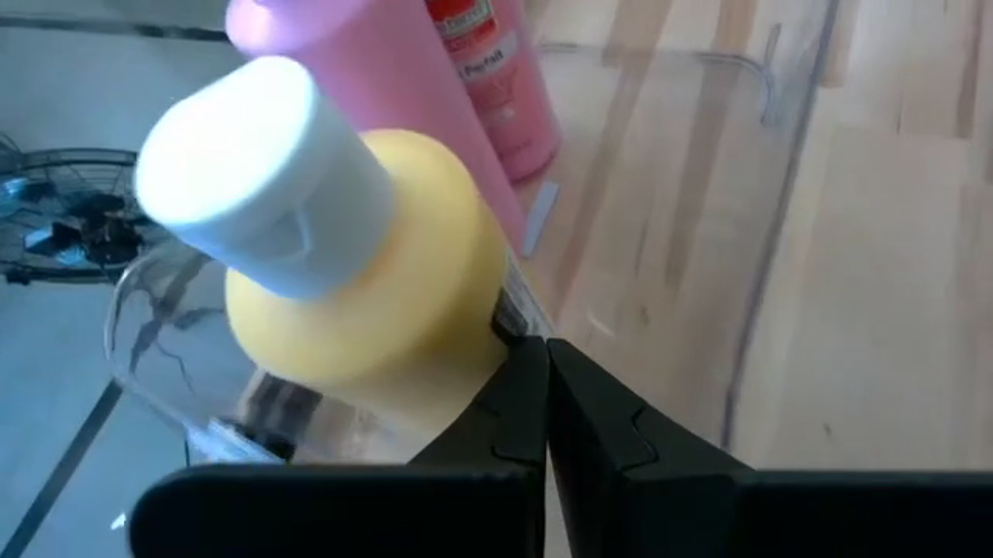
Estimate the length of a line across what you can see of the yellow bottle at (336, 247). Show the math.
Physical size: about 4.6 cm
Edges: (230, 323), (458, 162)
Apparent size = sqrt((458 - 230)^2 + (323 - 162)^2) = 279 px
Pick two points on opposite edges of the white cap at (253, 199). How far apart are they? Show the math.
Physical size: about 2.5 cm
Edges: (193, 246), (347, 126)
Apparent size = sqrt((347 - 193)^2 + (246 - 126)^2) = 195 px
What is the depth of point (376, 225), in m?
0.075
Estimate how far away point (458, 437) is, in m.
0.064
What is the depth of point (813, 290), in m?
0.190
